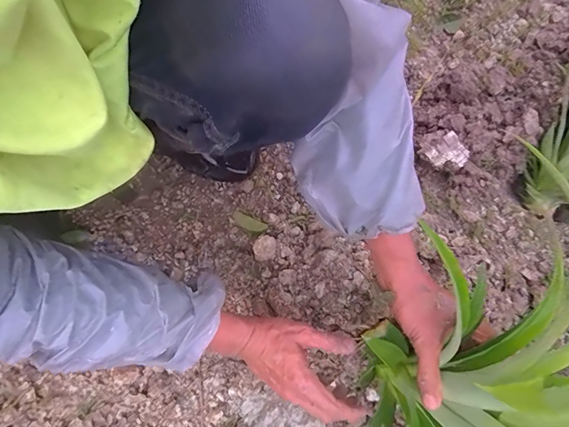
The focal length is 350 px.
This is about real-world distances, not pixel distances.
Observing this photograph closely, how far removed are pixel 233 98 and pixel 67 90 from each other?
0.338 ft

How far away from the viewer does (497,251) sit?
1.825 feet

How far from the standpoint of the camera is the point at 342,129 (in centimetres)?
32.9

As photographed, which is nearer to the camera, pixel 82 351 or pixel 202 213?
pixel 82 351

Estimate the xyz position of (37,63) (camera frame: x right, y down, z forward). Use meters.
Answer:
(-0.140, -0.085, 0.198)

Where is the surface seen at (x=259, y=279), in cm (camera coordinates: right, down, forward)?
(-4.0, 10.5, 55.1)

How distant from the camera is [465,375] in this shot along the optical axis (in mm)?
327

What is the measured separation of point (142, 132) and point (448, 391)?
367 millimetres

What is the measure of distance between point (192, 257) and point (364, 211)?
12.66 inches

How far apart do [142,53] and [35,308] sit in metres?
0.217

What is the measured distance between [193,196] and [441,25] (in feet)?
1.875

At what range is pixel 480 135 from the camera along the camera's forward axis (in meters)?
0.560

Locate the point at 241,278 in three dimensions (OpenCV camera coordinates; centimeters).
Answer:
(-6.9, 10.4, 55.1)

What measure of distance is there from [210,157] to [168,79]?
354 millimetres

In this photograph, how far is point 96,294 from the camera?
31.2cm

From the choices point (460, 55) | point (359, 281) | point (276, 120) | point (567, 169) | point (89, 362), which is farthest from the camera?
point (460, 55)

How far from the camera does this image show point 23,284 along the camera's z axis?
0.284 m

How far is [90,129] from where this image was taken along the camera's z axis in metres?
0.229

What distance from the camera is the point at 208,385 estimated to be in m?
0.504

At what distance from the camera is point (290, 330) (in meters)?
0.410

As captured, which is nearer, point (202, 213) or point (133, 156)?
point (133, 156)

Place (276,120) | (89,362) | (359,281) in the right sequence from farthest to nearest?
(359,281) → (89,362) → (276,120)

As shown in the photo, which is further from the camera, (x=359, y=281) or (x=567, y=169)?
(x=567, y=169)
